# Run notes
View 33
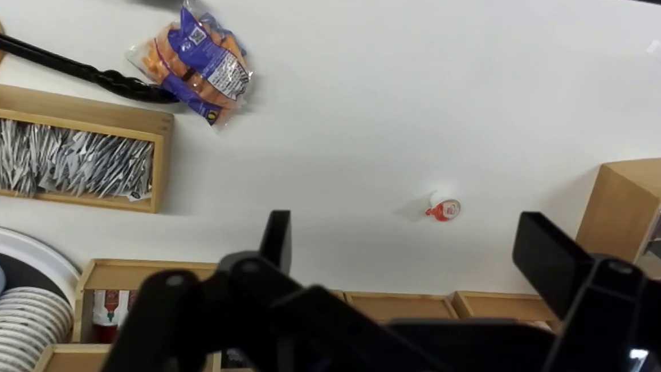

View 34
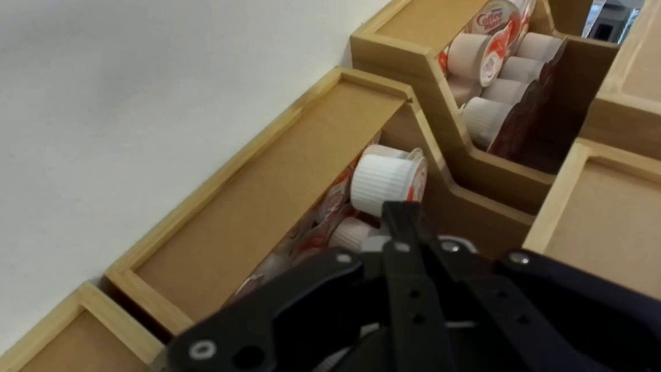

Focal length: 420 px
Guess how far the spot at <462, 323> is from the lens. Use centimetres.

Seen from the camera, the spot at <462, 323> lies at a depth of 10.0cm.

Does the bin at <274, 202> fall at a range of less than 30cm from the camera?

Yes.

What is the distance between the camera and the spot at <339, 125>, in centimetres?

The range from the camera to the spot at <339, 125> is 21.0cm.

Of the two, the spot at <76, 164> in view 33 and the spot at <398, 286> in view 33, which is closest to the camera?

Out of the spot at <76, 164> in view 33 and the spot at <398, 286> in view 33, closest to the camera is the spot at <76, 164> in view 33.

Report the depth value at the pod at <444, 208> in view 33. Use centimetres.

The pod at <444, 208> in view 33 sits 53.1cm from the camera.

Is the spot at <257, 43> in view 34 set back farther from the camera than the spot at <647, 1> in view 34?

No.

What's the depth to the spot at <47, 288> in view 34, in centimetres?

Judging by eye, the spot at <47, 288> in view 34 is 14.6cm from the camera.

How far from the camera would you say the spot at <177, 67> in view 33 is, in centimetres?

The z-distance from the camera to the spot at <177, 67> in view 33 is 40.5cm.

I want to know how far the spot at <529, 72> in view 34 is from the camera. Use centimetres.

Measured from the camera, the spot at <529, 72> in view 34 is 29.0cm away.

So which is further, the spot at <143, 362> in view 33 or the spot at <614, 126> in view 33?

Of the spot at <143, 362> in view 33 and the spot at <614, 126> in view 33, the one with the larger depth is the spot at <614, 126> in view 33.

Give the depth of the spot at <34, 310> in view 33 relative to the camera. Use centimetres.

Along the camera's viewing axis, the spot at <34, 310> in view 33 is 48.3cm out.

